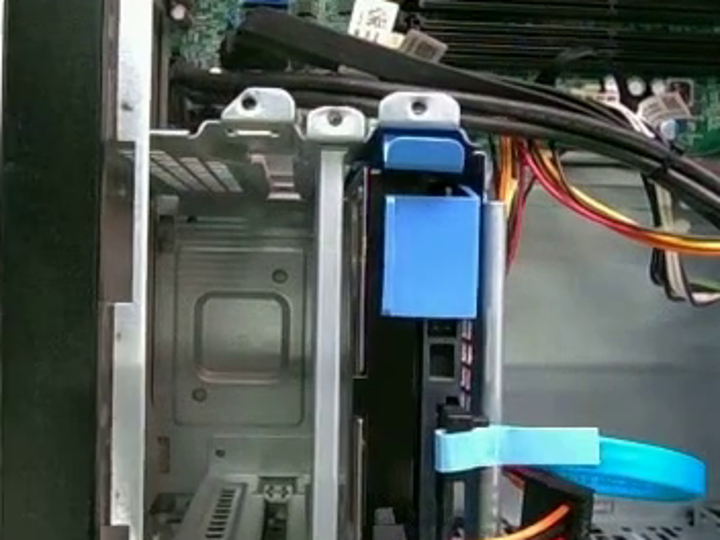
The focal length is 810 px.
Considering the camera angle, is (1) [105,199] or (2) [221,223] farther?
(2) [221,223]

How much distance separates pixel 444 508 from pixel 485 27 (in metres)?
0.20

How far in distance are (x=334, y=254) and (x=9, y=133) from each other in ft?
0.23

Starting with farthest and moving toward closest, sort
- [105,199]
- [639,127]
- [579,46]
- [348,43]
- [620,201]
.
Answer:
[620,201] → [579,46] → [639,127] → [348,43] → [105,199]

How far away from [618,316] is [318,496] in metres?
0.20

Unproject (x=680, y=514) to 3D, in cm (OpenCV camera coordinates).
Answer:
(13.3, 10.2, 33.6)

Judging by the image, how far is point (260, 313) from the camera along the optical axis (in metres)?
0.32

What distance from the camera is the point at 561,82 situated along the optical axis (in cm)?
31.2

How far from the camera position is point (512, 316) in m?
0.33

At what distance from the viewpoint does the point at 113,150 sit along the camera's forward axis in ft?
0.51

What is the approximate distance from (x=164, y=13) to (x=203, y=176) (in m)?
0.09

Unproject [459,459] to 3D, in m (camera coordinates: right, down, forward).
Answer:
(0.020, 0.038, 0.164)

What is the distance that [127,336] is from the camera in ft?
0.52

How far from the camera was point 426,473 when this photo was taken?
177mm

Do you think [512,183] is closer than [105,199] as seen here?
No

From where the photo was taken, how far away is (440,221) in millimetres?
173

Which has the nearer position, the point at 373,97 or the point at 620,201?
the point at 373,97

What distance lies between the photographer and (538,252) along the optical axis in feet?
1.10

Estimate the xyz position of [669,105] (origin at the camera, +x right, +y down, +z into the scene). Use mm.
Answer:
(117, -62, 306)

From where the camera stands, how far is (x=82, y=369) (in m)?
0.15

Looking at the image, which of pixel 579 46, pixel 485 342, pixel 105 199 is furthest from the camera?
pixel 579 46

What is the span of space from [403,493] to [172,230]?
178mm

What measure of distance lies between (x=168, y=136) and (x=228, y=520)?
143 millimetres
